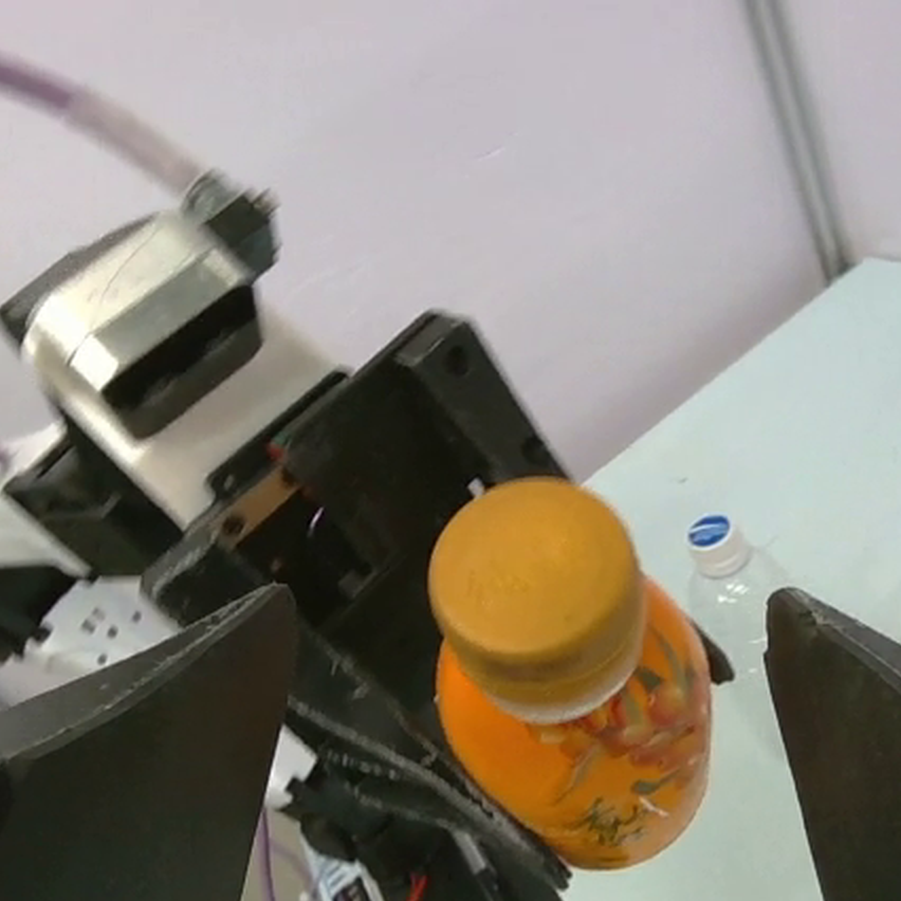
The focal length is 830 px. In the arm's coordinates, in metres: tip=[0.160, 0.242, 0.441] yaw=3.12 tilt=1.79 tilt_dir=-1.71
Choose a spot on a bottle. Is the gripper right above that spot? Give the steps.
Bottle: pixel (574, 688)
Going straight down, the gripper lands at: (527, 606)
Offset right in the image ≈ 0.002 m
Offset up in the image ≈ -0.011 m
Image right, in the arm's axes = (cos(yaw), sin(yaw)) = (cos(3.12), sin(3.12)) = (-1.000, 0.022)
Image up, in the arm's axes = (-sin(yaw), cos(yaw)) = (-0.022, -1.000)
Move = offset right × image right + offset up × image up = 0.002 × (-1.000, 0.022) + (-0.011) × (-0.022, -1.000) = (-0.002, 0.011) m
Target = tip + move = (0.160, 0.242) + (-0.002, 0.011) = (0.158, 0.253) m
Distance to move = √((-0.002)² + 0.011²) = 0.011 m
Lined up (within 0.02 m)? 0.011 < 0.02, so yes
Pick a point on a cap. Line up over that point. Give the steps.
Cap: pixel (720, 550)
Going straight down, the gripper lands at: (527, 606)
Offset right in the image ≈ 0.007 m
Offset up in the image ≈ 0.240 m
Image right, in the arm's axes = (cos(yaw), sin(yaw)) = (cos(3.12), sin(3.12)) = (-1.000, 0.022)
Image up, in the arm's axes = (-sin(yaw), cos(yaw)) = (-0.022, -1.000)
Move = offset right × image right + offset up × image up = 0.007 × (-1.000, 0.022) + 0.240 × (-0.022, -1.000) = (-0.012, -0.240) m
Target = tip + move = (0.160, 0.242) + (-0.012, -0.240) = (0.148, 0.002) m
Distance to move = √((-0.012)² + (-0.240)²) = 0.240 m
Already lined up (within 0.02 m)? 0.240 ≥ 0.02, so no
